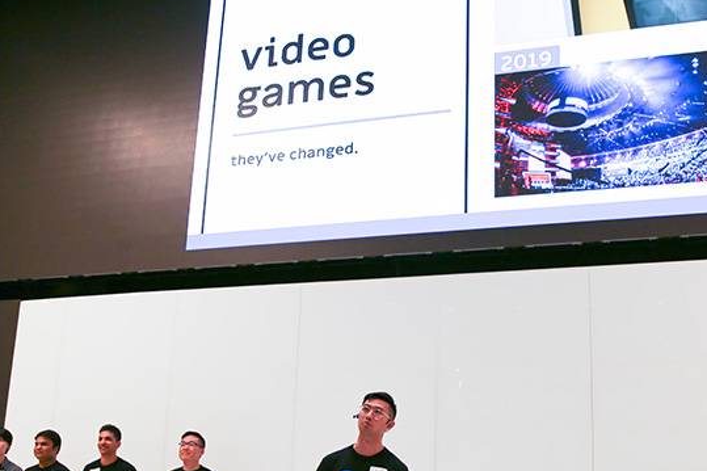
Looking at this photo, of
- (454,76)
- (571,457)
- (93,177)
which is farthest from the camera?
(93,177)

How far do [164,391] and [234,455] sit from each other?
0.68m

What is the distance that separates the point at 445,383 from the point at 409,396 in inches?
9.0

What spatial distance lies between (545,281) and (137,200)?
300 cm

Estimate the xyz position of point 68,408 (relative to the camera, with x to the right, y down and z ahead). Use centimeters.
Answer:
(-192, 118, 571)

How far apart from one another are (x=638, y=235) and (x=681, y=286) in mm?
377

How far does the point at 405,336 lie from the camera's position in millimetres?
4945

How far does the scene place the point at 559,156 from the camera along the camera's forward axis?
189 inches

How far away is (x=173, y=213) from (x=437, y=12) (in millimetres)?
2258

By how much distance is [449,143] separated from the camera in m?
5.07

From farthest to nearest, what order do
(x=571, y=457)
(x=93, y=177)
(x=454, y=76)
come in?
(x=93, y=177) > (x=454, y=76) > (x=571, y=457)

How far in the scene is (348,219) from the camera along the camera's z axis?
17.1 feet

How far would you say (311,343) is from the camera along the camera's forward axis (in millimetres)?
5169

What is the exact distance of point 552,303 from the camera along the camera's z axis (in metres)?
4.67

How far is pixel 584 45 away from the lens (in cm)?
493

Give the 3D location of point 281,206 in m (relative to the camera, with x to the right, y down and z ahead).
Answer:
(-0.46, -0.18, 5.40)

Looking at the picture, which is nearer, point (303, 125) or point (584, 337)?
point (584, 337)

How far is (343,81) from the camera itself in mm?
5482

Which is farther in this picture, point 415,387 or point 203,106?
point 203,106

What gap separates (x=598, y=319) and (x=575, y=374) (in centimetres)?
34

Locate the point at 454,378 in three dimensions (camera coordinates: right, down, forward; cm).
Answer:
(60, 85, 475)

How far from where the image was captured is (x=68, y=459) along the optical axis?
555cm

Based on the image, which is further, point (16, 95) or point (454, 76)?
point (16, 95)
